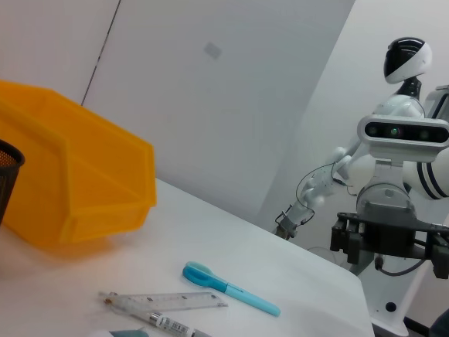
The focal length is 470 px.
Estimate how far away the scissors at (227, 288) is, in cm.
54.5
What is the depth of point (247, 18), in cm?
86.2
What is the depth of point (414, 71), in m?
1.995
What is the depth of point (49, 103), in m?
0.628
